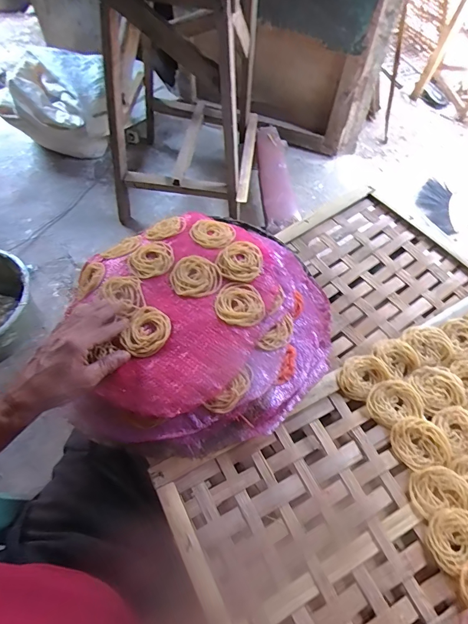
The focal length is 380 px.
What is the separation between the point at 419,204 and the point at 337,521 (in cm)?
155.7

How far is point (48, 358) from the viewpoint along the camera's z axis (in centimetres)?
43.4

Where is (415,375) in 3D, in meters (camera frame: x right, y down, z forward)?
(0.257, 0.089, 0.530)

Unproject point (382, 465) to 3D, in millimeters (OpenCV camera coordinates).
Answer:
(190, 196, 480)

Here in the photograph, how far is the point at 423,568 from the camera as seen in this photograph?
1.404 feet

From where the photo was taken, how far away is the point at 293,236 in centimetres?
69.6

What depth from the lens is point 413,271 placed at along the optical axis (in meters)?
0.652

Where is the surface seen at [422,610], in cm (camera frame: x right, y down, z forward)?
(20.3, 32.2, 40.5)

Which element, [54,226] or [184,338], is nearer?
[184,338]

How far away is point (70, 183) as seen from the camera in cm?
182.4

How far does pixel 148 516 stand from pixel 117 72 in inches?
48.36

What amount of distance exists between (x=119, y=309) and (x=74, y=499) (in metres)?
0.279

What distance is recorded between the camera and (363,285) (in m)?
0.642

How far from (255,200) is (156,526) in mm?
1380

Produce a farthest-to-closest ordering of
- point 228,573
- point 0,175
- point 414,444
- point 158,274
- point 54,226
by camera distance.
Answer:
1. point 0,175
2. point 54,226
3. point 158,274
4. point 414,444
5. point 228,573

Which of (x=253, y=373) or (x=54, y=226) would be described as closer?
(x=253, y=373)

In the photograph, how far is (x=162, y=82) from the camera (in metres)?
1.877

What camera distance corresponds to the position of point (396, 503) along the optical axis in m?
0.458

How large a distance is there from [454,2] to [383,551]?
2826mm

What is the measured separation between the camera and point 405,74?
7.356ft

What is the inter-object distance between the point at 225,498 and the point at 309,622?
0.148 m

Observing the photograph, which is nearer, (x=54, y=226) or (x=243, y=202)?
(x=243, y=202)

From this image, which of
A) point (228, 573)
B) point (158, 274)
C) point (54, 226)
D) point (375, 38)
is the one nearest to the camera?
point (228, 573)
